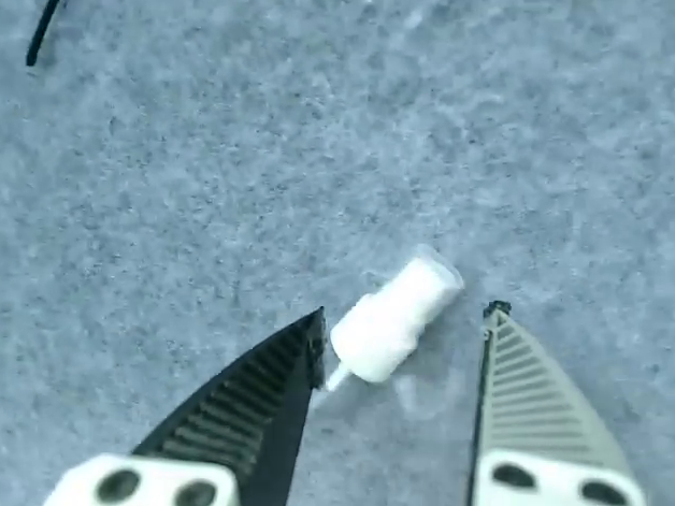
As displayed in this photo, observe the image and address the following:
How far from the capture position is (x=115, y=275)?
0.605ft

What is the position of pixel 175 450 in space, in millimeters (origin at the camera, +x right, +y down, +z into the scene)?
(-28, 35, 85)

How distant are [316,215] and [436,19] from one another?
65 millimetres

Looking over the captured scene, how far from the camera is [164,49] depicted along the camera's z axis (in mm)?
147

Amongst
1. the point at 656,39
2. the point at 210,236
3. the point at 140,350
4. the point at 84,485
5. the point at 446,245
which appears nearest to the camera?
the point at 84,485

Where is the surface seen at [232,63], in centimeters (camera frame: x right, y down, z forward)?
(-3.1, -5.6, 14.4)

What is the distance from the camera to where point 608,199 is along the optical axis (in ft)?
0.432

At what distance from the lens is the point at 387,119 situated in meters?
0.138

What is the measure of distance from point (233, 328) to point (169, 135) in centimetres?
7.1

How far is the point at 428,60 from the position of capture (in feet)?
0.427

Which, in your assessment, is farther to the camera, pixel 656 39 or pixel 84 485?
pixel 656 39

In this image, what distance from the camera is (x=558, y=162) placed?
0.131m

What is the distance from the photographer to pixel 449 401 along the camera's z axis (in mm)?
167

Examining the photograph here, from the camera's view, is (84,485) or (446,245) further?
(446,245)

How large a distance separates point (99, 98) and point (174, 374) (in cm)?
10.7

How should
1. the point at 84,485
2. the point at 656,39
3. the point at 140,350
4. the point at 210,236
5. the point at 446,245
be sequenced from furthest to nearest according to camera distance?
1. the point at 140,350
2. the point at 210,236
3. the point at 446,245
4. the point at 656,39
5. the point at 84,485

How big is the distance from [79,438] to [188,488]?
0.188 meters

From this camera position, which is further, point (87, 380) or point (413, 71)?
point (87, 380)

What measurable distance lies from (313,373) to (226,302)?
0.063m

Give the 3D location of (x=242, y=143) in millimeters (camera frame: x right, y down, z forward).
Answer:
(-30, -34, 152)

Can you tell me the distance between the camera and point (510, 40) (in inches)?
4.88

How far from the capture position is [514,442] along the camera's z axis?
0.083m

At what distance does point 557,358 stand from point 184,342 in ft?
0.436
